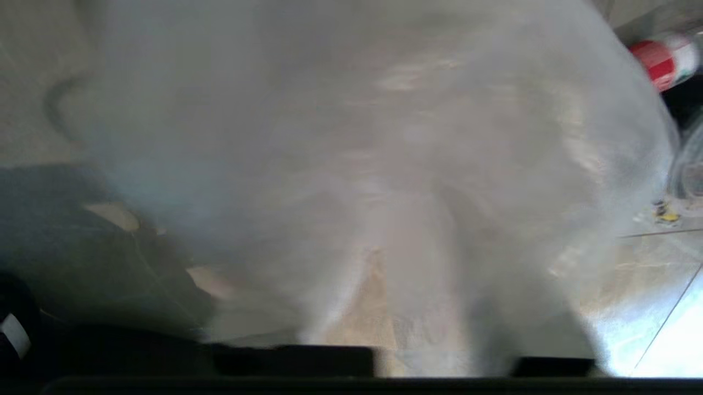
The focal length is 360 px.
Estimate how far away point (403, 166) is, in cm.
38.5
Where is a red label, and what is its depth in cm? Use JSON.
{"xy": [650, 51], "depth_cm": 38.5}
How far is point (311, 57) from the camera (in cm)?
30.4
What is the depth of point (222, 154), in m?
0.340
